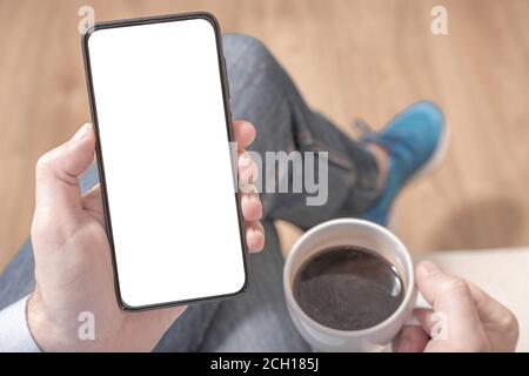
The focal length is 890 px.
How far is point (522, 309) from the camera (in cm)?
59.5
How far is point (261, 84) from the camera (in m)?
0.63
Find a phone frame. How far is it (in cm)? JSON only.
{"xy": [102, 165], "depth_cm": 49.5}
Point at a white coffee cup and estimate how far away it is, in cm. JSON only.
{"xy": [362, 241], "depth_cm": 52.6}
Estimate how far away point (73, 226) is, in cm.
49.9
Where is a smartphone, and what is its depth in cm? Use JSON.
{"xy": [165, 159], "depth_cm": 50.0}
